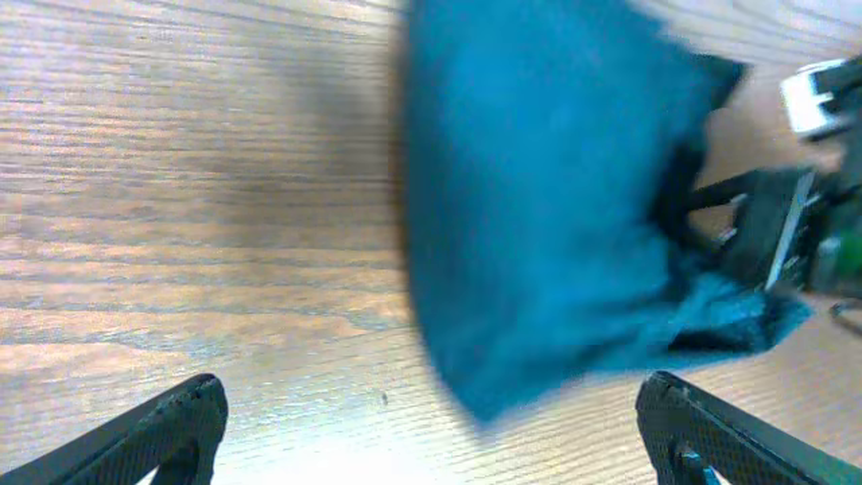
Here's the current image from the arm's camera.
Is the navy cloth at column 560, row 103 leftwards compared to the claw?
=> no
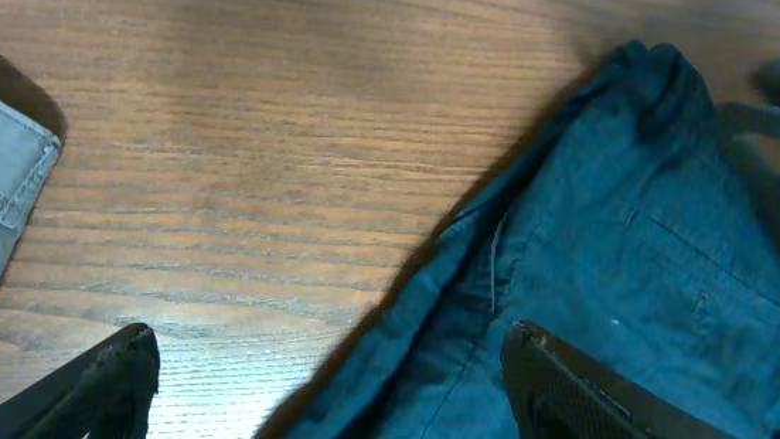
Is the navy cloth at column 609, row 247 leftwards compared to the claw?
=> no
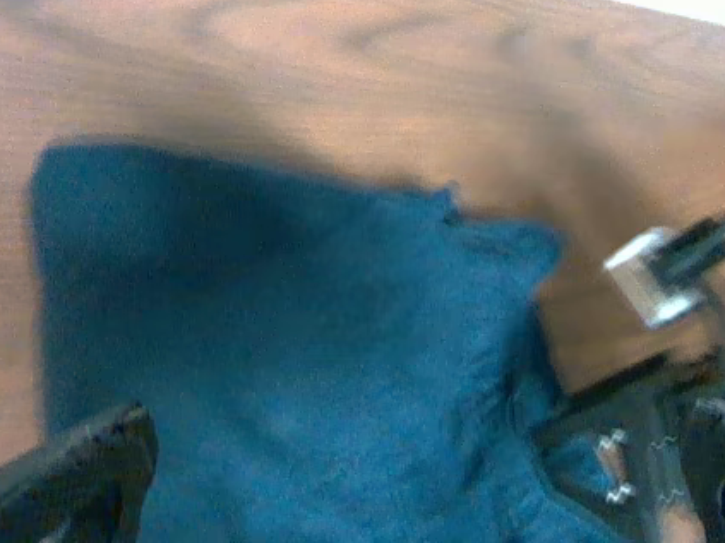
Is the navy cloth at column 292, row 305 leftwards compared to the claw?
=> yes
